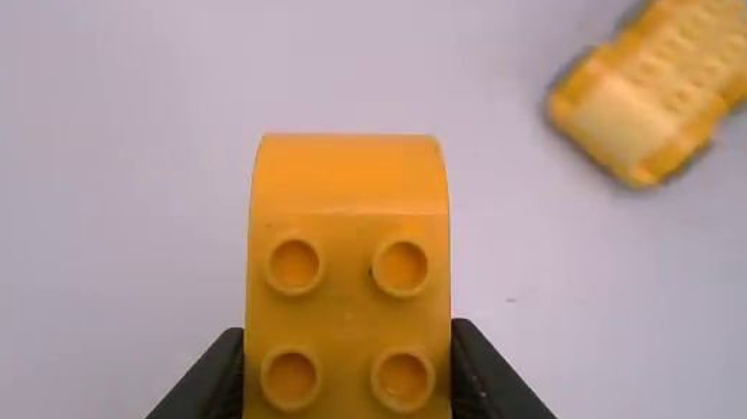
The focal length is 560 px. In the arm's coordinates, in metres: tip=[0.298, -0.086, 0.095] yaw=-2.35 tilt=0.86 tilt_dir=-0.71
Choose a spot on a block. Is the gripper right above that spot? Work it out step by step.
Block: at (348, 283)
Where the gripper would land: (348, 355)
Offset right in the picture ~ 0.001 m
Offset up in the picture ~ 0.010 m
Picture right, in the arm's axes = (cos(yaw), sin(yaw)) = (cos(-2.35), sin(-2.35)) = (-0.703, -0.711)
Picture up, in the arm's axes = (-sin(yaw), cos(yaw)) = (0.711, -0.703)
Move = offset right * picture right + offset up * picture up = 0.001 * (-0.703, -0.711) + 0.010 * (0.711, -0.703) = (0.006, -0.008) m
Goal = tip + move = (0.298, -0.086) + (0.006, -0.008) = (0.304, -0.094) m
Length of the move = sqrt(0.006**2 + (-0.008)**2) = 0.010 m
Lined up (within 0.02 m)? 0.010 < 0.02, so yes
